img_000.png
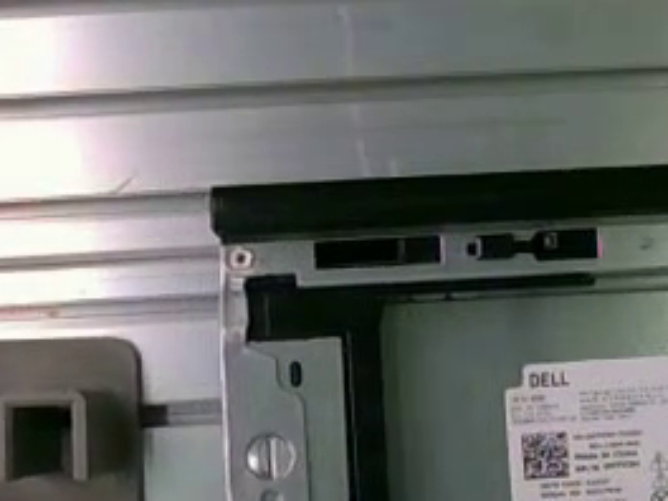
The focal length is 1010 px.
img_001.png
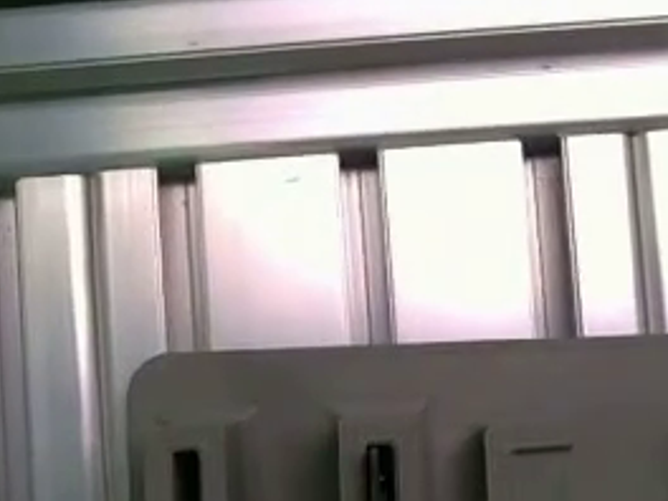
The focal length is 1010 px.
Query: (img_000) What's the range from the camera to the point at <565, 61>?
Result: About 0.392 metres.
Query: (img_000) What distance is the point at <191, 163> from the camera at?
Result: About 0.385 metres.
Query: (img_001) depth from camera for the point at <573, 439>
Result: About 0.195 metres.
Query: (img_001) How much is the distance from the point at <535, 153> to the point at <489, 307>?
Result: About 0.035 metres.
